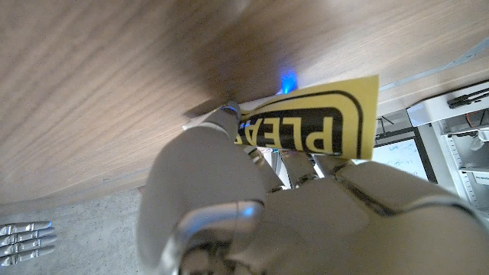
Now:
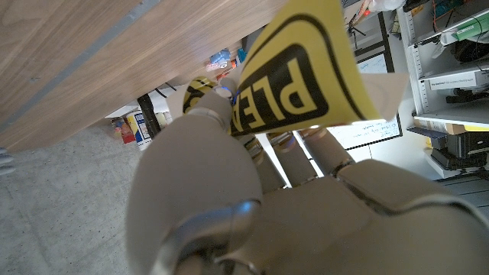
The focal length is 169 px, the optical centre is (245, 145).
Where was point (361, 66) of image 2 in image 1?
[390, 147]
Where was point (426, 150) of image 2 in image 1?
out of view
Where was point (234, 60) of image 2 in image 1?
hidden
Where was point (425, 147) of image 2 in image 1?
out of view
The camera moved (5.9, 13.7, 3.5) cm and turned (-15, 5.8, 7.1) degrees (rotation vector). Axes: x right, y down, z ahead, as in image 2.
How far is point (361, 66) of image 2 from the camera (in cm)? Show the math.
Match in image 1: (390, 147)
Lens distortion: small, but non-square pixels can throw off triangulation
Estimated depth: about 162.7 cm
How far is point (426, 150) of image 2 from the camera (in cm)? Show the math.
Match in image 1: out of view, so can't triangulate
Estimated depth: about 179.9 cm
